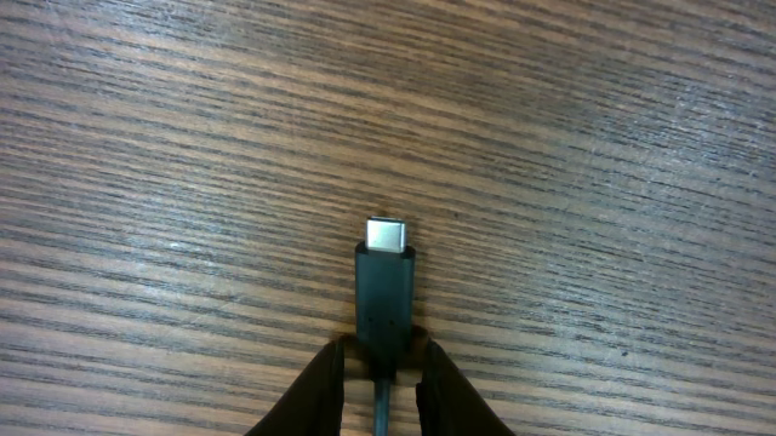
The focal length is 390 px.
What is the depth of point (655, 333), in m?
0.094
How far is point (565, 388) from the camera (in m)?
0.101
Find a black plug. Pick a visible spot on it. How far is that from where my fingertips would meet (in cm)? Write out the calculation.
Where the fingertips would meet: pixel (383, 361), depth ~ 9.5 cm
Black plug: pixel (383, 253), depth ~ 8.1 cm
Forward = object depth - fingertip depth = 8.1 - 9.5 = -1.4 cm
Right of the fingertips ~ 0.0 cm
Down from the fingertips ~ -2.7 cm
Distance = sqrt(forward**2 + right**2 + down**2) = sqrt((-1.4)**2 + 0.0**2 + (-2.7)**2) = 3.0 cm
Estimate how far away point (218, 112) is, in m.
0.074
